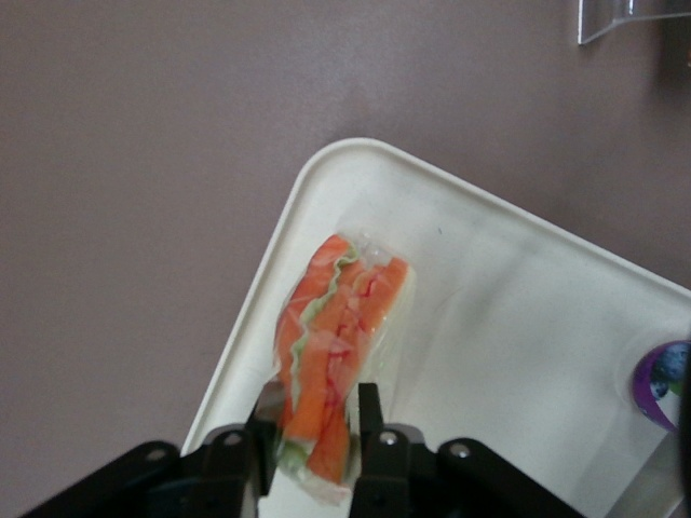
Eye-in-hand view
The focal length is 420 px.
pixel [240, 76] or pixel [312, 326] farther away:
Pixel [240, 76]
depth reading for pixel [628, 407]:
23 centimeters
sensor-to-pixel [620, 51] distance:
20 centimeters
